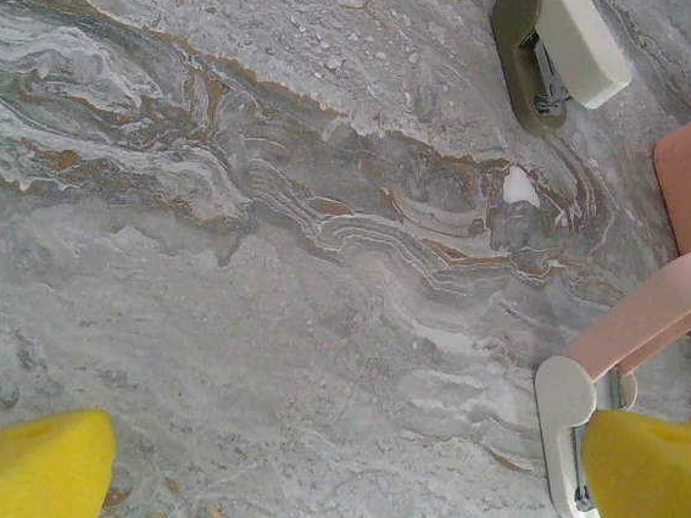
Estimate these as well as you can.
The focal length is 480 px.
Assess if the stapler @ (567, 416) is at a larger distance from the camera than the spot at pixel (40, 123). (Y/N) Y.
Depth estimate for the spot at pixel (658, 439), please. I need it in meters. About 0.076 m.
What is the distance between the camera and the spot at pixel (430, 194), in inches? About 7.3 in.
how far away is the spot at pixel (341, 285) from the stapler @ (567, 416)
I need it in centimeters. About 10.2 cm.
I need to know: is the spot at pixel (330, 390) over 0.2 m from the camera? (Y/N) N.
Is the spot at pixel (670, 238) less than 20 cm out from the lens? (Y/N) N.
